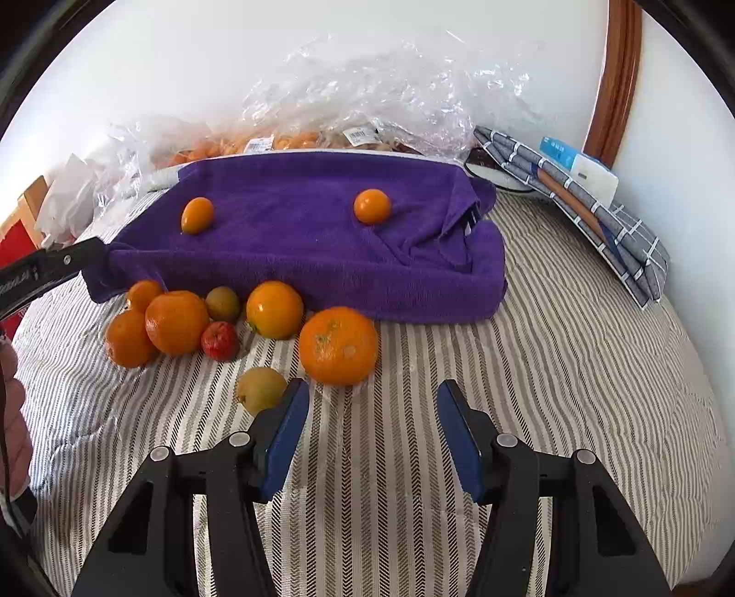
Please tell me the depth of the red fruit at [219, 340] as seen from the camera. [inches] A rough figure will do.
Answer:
6 inches.
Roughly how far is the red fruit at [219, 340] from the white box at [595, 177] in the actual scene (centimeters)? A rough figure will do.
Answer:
47 centimeters.
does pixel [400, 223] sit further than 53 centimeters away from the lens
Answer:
Nope.
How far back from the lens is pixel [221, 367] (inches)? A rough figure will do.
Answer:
6 inches.
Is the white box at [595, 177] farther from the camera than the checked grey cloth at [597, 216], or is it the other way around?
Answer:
The white box.
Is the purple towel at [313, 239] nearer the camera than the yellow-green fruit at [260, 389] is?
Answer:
Nope.
